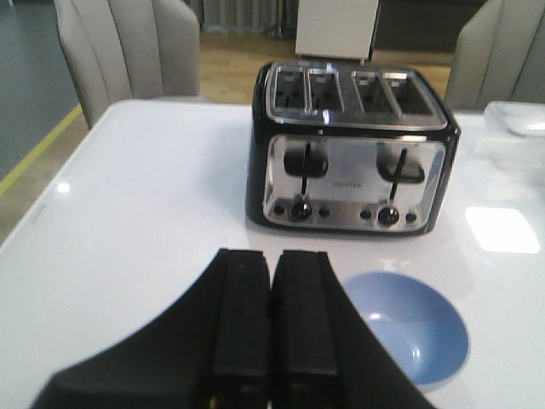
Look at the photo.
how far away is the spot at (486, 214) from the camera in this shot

64.5 centimeters

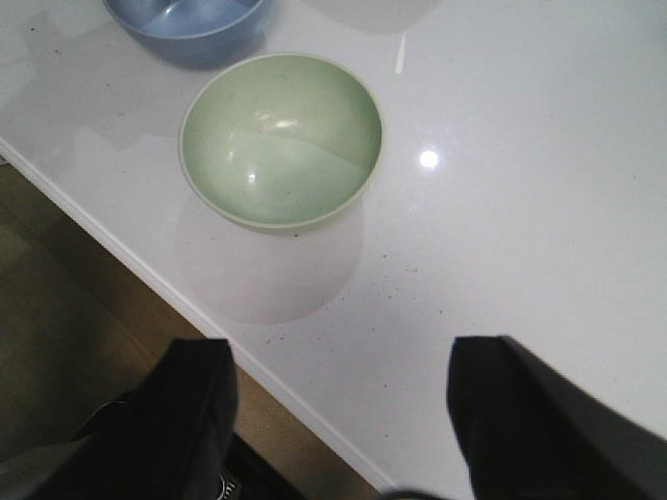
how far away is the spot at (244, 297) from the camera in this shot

35.4 centimeters

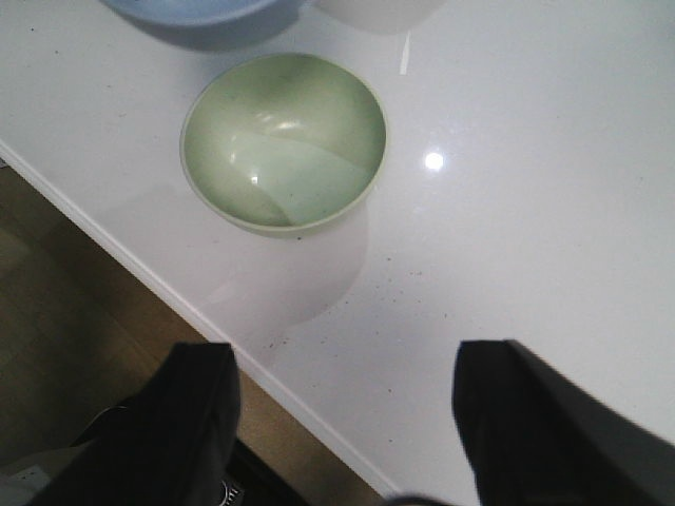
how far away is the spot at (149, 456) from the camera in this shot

7.8 centimeters

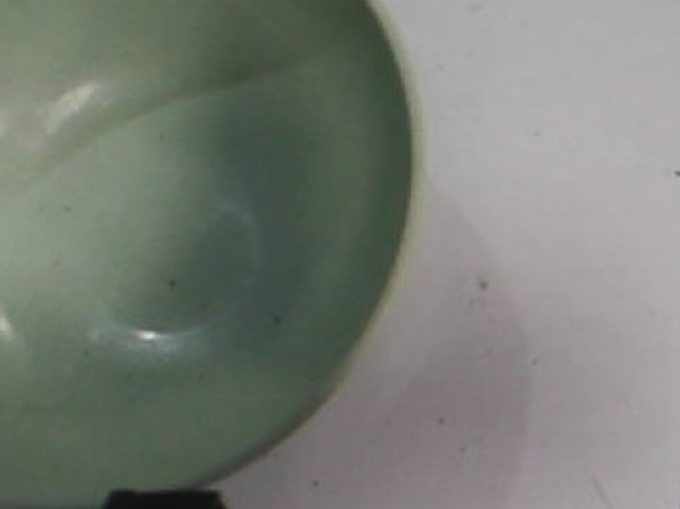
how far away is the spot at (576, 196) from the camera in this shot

26.0 centimeters

